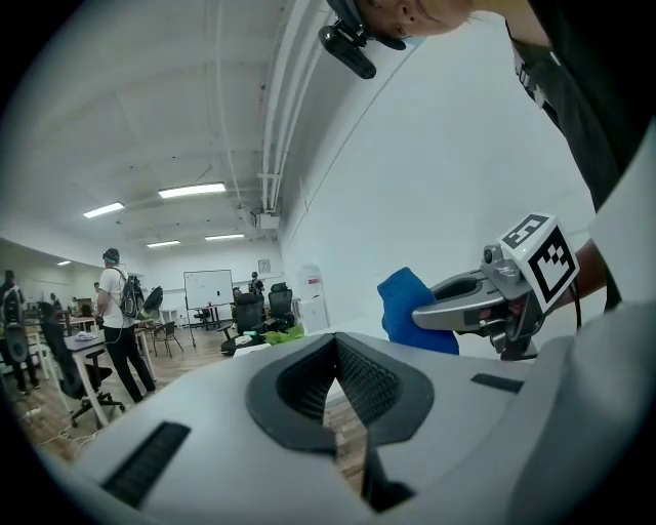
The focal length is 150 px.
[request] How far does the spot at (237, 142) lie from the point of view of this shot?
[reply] 203 centimeters.
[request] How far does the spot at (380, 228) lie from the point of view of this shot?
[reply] 92 centimeters.
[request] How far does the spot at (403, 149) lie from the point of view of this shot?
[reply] 67 centimeters.
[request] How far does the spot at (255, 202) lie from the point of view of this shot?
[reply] 373 centimeters.
